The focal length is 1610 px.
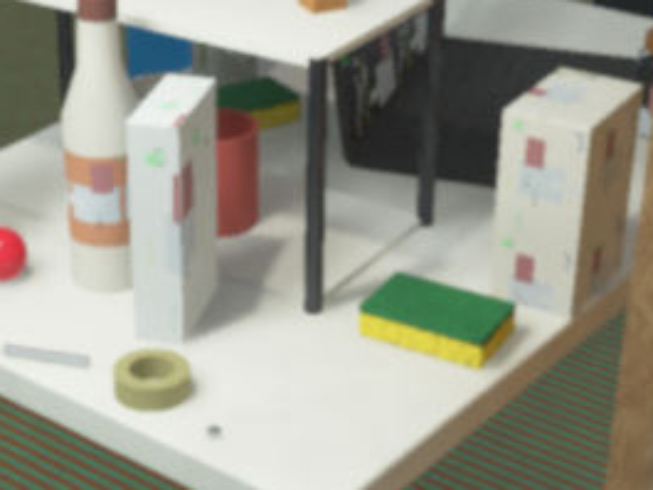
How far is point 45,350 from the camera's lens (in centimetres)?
113.6

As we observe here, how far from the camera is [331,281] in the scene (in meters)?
1.24

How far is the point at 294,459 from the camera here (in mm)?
1041

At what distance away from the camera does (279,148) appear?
4.844ft

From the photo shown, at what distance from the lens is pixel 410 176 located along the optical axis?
142.9cm

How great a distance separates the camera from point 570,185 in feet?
3.82

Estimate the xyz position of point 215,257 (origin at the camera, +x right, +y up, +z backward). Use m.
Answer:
(-0.085, -0.009, -1.224)

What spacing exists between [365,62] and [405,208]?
0.556 ft

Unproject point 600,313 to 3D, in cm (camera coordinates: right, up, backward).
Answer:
(20.9, -5.3, -125.0)

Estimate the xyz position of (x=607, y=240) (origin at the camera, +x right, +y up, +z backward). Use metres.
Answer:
(0.213, 0.004, -1.238)

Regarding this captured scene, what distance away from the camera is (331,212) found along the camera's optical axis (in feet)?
4.41

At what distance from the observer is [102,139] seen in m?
1.17

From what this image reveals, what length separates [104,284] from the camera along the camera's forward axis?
4.017 feet
